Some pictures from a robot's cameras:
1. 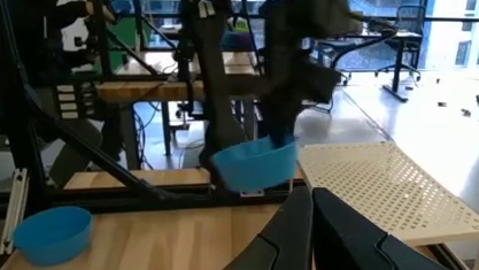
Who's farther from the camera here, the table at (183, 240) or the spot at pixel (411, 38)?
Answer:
That would be the spot at pixel (411, 38).
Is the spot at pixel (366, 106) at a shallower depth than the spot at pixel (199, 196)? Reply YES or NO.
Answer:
NO
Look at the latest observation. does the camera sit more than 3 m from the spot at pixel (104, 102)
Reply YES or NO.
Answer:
NO
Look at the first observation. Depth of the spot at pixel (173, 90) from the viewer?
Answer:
About 1.78 m from the camera.
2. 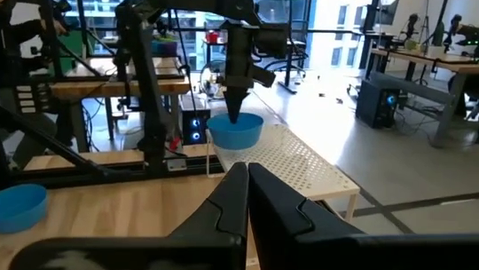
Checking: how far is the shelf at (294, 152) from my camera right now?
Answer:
Approximately 0.65 m.
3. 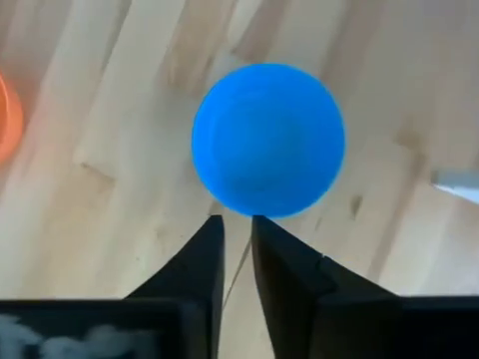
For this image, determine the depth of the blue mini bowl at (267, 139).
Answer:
Maybe 0.29 m.
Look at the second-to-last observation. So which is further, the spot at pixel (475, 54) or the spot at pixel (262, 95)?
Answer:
The spot at pixel (262, 95) is the farther one.
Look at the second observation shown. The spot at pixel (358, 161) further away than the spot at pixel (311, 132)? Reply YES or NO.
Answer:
NO
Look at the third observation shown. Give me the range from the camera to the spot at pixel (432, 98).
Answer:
About 0.32 m.
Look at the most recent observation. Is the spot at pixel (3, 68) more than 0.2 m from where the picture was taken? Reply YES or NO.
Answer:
YES
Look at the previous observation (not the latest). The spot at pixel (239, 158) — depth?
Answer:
Estimated at 0.61 m.
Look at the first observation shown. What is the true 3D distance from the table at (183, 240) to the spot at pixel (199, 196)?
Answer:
The distance is about 0.13 m.
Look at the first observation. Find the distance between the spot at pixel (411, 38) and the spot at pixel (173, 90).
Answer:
4.01 m or so.
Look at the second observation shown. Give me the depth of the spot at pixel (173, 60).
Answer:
The depth is 2.12 m.
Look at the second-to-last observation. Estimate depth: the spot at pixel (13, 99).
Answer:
The spot at pixel (13, 99) sits about 1.59 m away.
